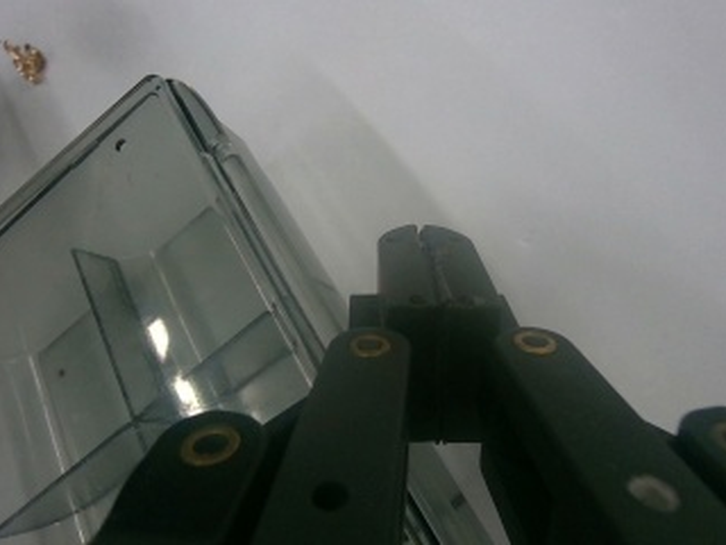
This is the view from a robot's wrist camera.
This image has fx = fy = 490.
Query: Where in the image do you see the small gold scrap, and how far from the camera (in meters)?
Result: x=26, y=60, 0.23 metres
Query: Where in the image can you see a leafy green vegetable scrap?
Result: Leafy green vegetable scrap not visible
